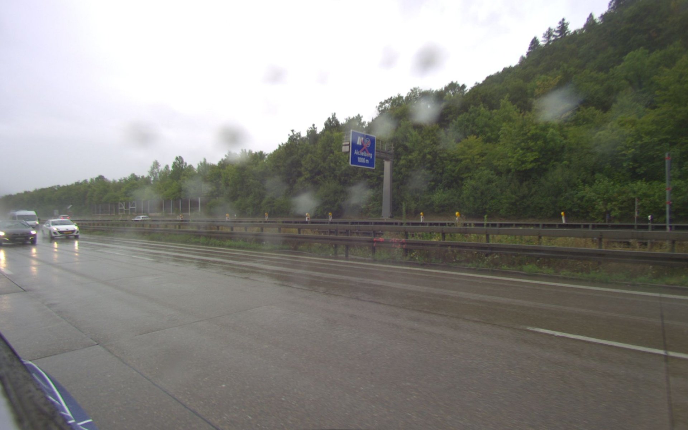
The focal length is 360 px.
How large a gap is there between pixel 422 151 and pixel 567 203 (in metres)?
16.3

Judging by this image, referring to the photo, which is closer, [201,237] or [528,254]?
[528,254]

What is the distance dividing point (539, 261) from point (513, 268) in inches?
27.5

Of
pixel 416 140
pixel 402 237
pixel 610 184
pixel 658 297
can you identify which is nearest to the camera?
pixel 658 297

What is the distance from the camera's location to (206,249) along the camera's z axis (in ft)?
62.5

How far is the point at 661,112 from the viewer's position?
1145 inches

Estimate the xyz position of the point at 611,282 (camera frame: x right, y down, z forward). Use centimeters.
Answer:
(598, 145, 782)

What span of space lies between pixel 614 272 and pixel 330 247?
10.1 meters

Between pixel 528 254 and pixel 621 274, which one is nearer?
pixel 621 274

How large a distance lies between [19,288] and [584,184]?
3563 cm

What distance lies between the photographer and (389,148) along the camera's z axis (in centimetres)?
3522

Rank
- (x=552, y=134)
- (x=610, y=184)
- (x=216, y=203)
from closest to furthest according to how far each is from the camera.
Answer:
(x=610, y=184) → (x=552, y=134) → (x=216, y=203)

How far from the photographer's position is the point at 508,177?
3403 centimetres

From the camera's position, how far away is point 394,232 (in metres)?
13.2

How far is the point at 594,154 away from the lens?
30552 millimetres

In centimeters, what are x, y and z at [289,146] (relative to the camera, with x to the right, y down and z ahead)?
(-773, -1040, 5631)

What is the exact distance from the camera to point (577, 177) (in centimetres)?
3058

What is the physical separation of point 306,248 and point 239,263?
13.1 feet

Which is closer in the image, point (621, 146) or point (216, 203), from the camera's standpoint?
point (621, 146)

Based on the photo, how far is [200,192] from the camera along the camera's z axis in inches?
2765

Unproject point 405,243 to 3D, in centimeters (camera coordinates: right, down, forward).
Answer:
(219, 93, 1166)

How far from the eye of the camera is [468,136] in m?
38.9

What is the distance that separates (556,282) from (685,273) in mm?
2294
